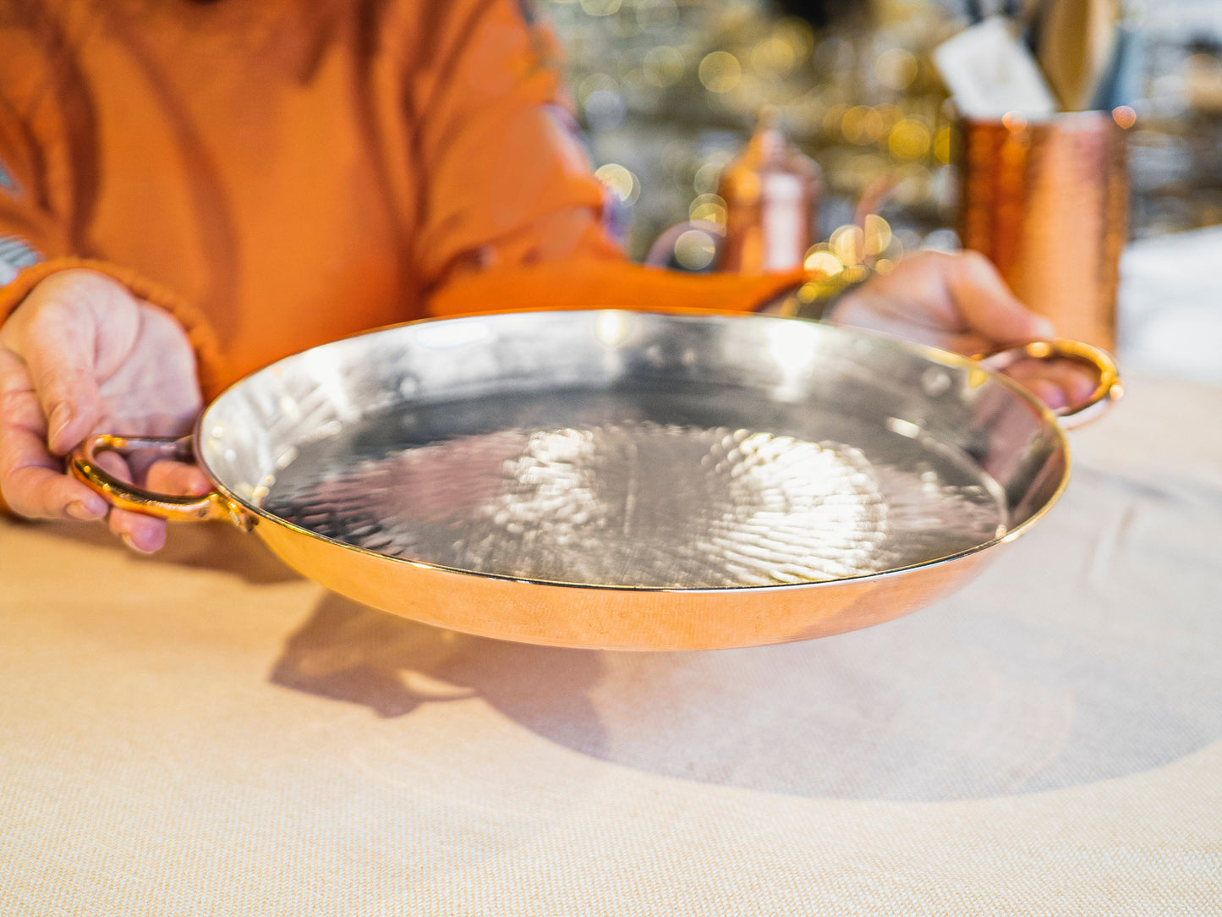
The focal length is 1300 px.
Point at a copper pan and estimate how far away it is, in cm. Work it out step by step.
Position in the image: (627, 472)
Endpoints: (70, 464), (1067, 472)
Size in pixels = sqrt((1067 - 70)^2 + (472 - 464)^2) = 997 px
True size ≈ 38.2 cm
Distance from the camera = focal length * true size / size in pixels = 1300 * 38.2 / 997 = 49.8 cm
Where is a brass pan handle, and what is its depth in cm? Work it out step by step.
Position in the image: (145, 496)
Endpoints: (71, 453), (252, 524)
Size in pixels = sqrt((252 - 71)^2 + (524 - 453)^2) = 194 px
True size ≈ 6.4 cm
Distance from the camera = focal length * true size / size in pixels = 1300 * 6.4 / 194 = 42.9 cm
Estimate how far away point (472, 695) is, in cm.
47.4
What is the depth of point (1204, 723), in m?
0.461
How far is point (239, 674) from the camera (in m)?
0.481
